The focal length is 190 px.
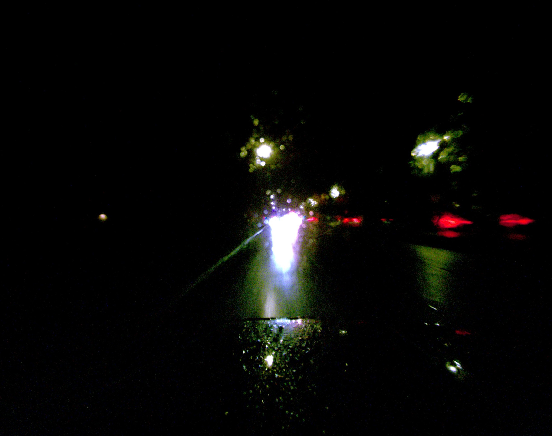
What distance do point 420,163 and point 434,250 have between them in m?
39.8

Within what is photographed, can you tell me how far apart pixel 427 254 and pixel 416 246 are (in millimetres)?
1902

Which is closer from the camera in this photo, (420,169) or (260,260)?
(260,260)

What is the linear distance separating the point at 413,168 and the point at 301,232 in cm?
3550

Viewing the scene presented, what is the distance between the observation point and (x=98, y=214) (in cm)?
3185

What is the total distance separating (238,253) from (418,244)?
895 centimetres

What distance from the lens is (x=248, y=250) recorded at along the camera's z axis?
10.4 meters

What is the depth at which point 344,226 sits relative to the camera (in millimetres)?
23801

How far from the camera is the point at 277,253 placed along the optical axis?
9130 mm

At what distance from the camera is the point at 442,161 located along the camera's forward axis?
34.1 meters

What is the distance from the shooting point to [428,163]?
122 ft

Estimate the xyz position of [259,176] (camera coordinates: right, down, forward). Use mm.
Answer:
(-1967, -4968, 22198)

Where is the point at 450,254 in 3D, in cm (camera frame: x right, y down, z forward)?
(689, 134, 770)

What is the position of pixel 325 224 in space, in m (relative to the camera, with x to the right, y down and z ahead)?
(7.81, 0.73, 31.55)

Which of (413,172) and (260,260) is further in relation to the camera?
(413,172)

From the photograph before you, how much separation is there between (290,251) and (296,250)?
1.09 ft

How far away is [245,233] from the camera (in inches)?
836

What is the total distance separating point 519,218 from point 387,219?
28.4m

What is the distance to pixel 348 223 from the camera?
113 ft

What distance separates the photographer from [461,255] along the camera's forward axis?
7225mm
